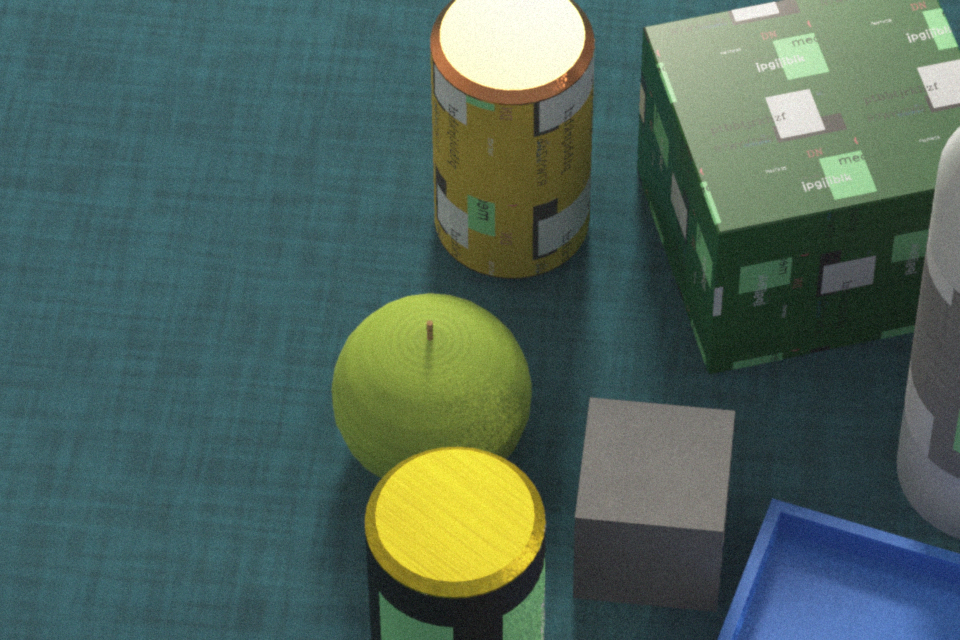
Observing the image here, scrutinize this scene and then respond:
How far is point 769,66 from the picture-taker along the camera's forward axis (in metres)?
1.55

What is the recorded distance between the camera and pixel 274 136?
64.98 inches

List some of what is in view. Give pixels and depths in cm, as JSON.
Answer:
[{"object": "cube", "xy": [652, 504], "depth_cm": 146.5}]

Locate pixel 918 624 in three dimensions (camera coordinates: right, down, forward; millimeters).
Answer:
(173, 120, 1495)

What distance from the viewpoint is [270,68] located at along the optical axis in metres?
1.67

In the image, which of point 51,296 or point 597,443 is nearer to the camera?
point 597,443

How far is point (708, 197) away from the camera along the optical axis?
1507mm

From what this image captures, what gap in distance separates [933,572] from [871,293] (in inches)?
4.83

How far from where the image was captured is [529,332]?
1586mm

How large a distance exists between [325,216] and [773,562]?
25.6 centimetres

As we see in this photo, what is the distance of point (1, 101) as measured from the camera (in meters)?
1.66

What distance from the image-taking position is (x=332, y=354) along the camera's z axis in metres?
1.58

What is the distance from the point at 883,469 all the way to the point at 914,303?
0.240ft

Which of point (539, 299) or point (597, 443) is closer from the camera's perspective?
point (597, 443)

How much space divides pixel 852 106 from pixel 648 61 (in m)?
0.09

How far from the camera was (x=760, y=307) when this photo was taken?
1.54m

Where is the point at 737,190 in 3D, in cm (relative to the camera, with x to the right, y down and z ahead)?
(10.2, -5.1, 150.9)
